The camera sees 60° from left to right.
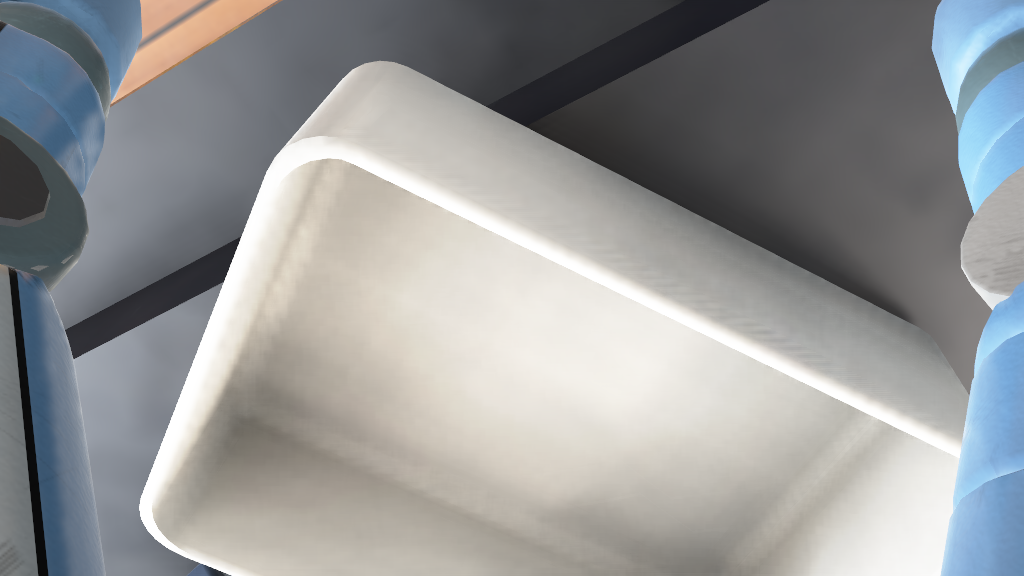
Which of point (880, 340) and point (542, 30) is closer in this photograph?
point (880, 340)

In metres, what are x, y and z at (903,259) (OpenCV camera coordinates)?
(0.076, -0.006, 0.171)

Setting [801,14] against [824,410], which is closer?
[801,14]

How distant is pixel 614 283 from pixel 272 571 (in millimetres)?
89

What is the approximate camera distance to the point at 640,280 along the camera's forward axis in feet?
0.422

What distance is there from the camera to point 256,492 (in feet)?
0.586

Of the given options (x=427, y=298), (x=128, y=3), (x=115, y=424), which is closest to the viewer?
(x=128, y=3)

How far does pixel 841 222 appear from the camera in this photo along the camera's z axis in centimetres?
16.9

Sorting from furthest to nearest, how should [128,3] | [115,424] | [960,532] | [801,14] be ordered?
[115,424] → [801,14] → [128,3] → [960,532]

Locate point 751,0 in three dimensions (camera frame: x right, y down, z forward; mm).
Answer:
(42, -51, 155)

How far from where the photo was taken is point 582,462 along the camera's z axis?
19.7cm

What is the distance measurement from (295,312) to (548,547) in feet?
0.261

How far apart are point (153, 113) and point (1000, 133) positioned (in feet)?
0.566

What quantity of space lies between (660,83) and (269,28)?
8.6 centimetres

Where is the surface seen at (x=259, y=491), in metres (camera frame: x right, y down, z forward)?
(-0.051, 0.041, 0.179)

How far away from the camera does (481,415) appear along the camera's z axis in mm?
192

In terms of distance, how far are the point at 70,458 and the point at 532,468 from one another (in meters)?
0.143

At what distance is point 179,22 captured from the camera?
1.019 m

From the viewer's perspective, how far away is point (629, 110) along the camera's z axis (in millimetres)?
161

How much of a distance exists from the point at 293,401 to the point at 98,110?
0.104 metres

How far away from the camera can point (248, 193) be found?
208mm

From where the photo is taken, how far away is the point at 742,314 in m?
0.136

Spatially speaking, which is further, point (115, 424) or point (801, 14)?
point (115, 424)
